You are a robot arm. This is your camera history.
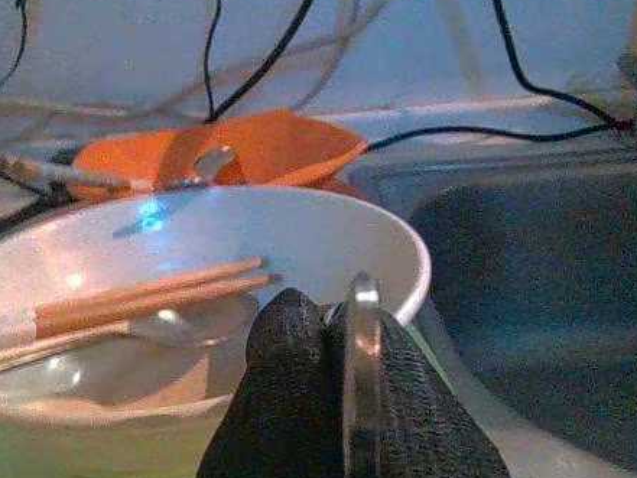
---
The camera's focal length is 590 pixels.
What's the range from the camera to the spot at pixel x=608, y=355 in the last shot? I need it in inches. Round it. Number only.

21

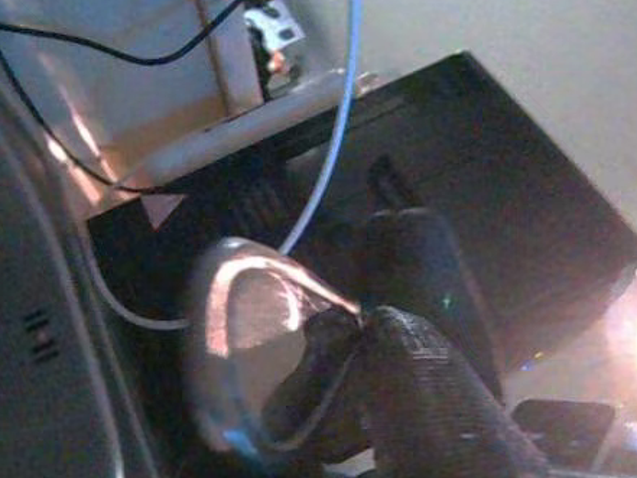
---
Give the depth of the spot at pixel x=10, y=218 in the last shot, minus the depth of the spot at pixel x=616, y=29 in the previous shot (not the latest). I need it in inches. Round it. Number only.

-3

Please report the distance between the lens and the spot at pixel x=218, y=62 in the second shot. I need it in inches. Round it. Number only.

25

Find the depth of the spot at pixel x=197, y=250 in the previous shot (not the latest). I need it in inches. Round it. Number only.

10

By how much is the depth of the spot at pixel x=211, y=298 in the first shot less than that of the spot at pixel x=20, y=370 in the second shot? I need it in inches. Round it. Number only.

7

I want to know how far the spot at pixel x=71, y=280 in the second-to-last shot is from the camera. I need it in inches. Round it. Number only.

9

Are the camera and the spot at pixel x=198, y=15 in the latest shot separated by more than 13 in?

Yes

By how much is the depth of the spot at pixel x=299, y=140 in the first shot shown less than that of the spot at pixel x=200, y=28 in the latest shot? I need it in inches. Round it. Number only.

6

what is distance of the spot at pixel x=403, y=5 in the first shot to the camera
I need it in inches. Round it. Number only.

20

